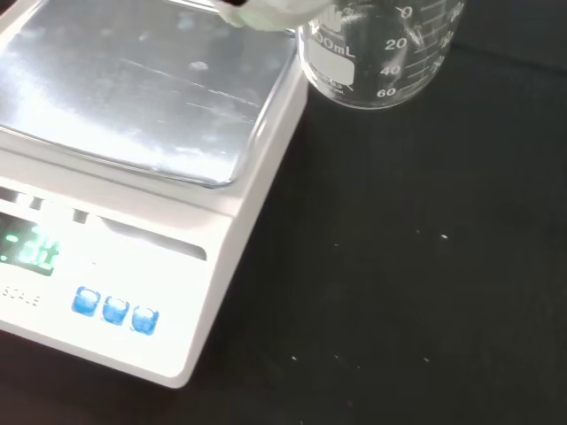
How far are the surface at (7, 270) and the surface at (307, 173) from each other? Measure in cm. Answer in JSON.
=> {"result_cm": 20.2}
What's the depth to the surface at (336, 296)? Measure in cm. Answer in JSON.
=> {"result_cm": 34.0}
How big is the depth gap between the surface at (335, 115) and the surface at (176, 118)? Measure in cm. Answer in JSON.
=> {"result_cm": 11.1}
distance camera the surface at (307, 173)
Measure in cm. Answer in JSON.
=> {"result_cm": 39.3}
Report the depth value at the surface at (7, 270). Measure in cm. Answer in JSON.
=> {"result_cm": 29.1}
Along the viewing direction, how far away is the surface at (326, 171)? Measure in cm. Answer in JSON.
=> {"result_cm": 39.5}
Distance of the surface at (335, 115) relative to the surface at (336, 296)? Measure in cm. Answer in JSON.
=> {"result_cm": 15.6}
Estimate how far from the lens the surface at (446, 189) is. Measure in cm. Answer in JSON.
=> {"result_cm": 39.3}
